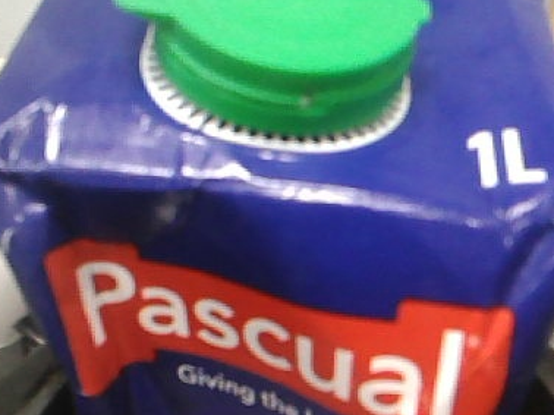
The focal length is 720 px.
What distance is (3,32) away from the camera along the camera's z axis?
1.595ft

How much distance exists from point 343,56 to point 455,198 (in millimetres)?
15

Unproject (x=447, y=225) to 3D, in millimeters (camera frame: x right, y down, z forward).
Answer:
(14, 1, 61)

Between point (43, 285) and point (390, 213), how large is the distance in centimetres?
3.6

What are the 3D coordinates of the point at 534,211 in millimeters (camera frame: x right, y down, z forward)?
(22, 0, 61)

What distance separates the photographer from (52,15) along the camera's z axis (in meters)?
0.082

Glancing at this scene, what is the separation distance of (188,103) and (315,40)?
1.4 cm

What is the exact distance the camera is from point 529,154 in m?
0.065

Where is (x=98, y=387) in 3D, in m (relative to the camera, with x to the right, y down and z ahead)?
(-0.020, 0.020, 0.082)

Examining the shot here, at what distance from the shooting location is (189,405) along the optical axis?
82mm

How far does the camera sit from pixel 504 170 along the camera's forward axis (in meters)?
0.064

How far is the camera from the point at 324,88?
0.204 ft

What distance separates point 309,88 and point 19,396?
0.170 ft

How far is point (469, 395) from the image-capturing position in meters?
0.070

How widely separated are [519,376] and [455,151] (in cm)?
2.3

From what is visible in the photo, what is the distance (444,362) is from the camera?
6.8 centimetres

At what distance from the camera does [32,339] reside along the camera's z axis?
1.209 feet
